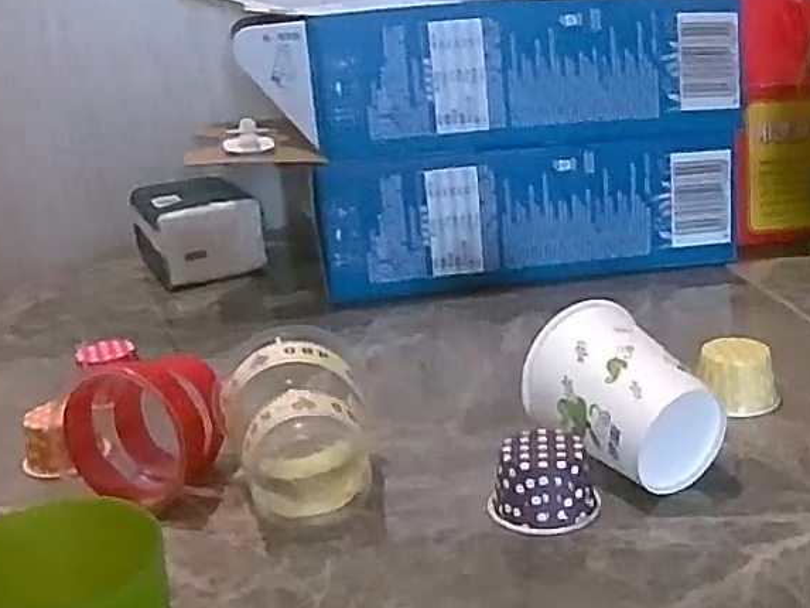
- Could you tell me whether the white paper cup would fit into a gap 0.9 in wide? Answer yes or no.
- no
- I want to know how far the white paper cup is from the camera. Measure in inches.
- I'd say 18 in.
- What's the span of the white paper cup along its longest direction? Measure in inches.
- It's 4 in long.
